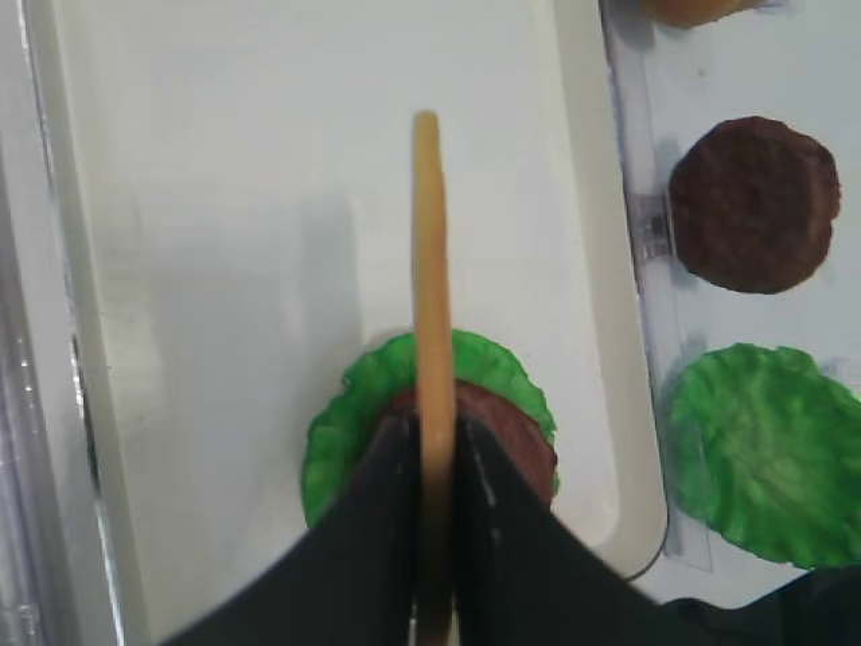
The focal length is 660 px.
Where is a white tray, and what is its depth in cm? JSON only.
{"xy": [232, 135], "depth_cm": 26.7}
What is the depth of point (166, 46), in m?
0.258
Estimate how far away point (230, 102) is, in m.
0.268
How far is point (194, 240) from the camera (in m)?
0.258
